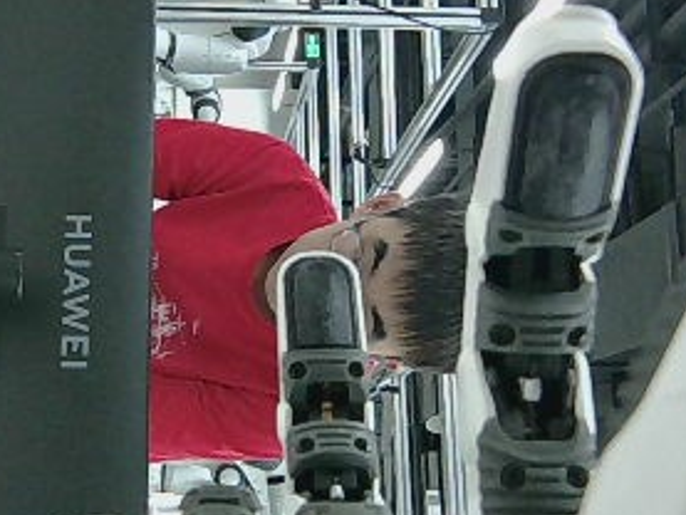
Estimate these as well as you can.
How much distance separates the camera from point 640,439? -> 10.3 cm
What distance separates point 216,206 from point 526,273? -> 123.7 cm
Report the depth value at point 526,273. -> 18.0 cm
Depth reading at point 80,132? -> 80.4 cm
